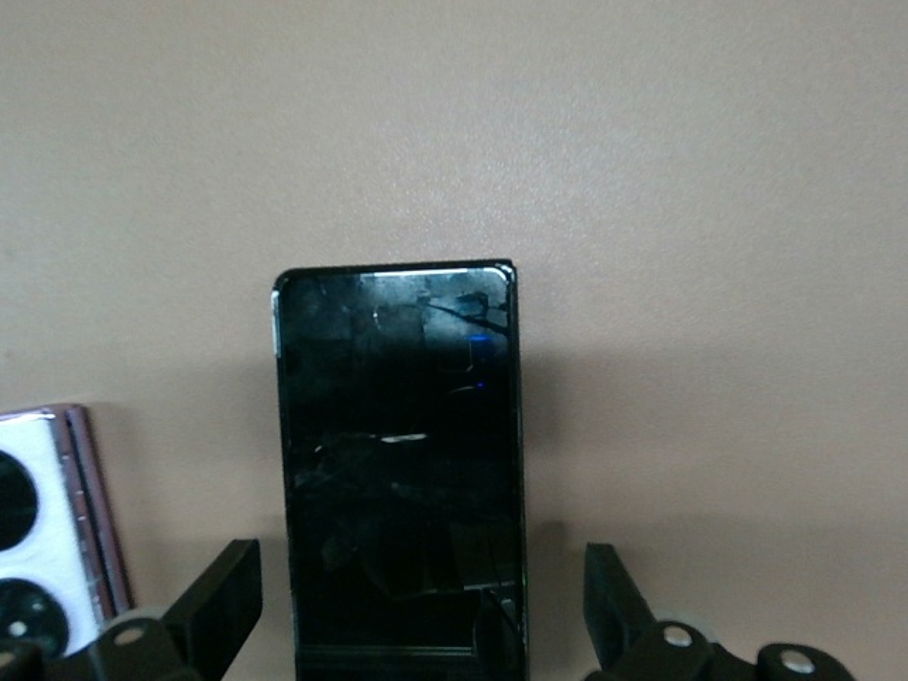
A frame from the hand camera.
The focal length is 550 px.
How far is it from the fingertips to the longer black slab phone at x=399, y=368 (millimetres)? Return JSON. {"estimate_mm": 57}
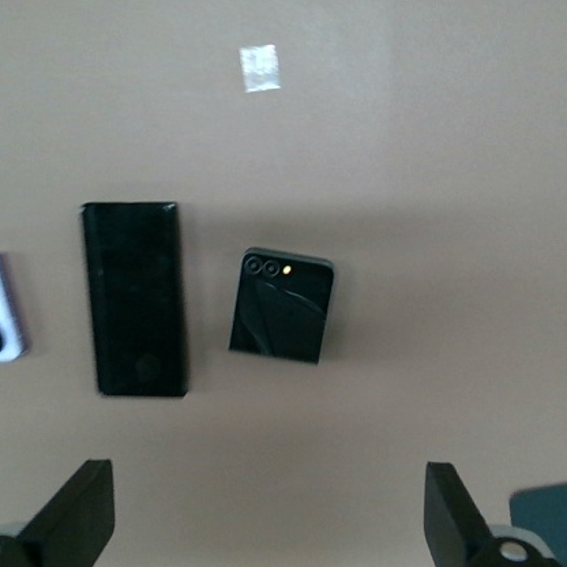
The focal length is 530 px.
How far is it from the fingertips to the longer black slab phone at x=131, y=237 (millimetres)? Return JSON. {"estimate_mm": 275}
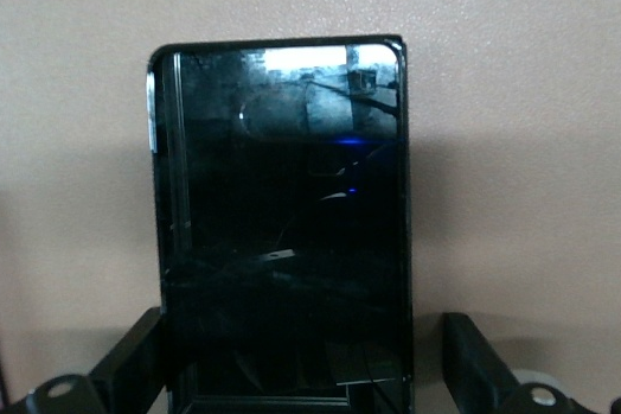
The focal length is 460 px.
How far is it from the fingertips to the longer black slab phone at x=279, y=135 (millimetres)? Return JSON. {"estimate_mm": 79}
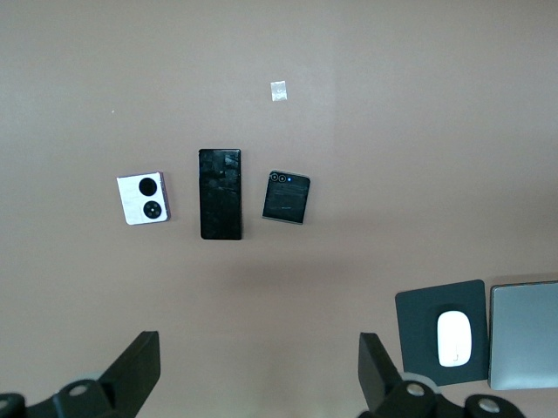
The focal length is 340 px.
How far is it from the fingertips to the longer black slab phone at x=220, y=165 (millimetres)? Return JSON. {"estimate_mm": 437}
